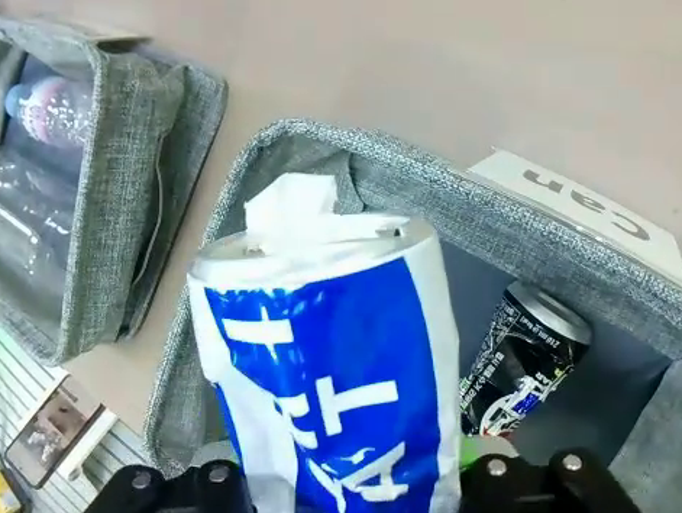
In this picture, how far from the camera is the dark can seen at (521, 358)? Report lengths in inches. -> 9 in
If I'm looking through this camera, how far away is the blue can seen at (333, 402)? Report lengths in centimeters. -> 9 cm
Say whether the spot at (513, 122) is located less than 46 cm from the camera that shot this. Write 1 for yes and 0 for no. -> 1
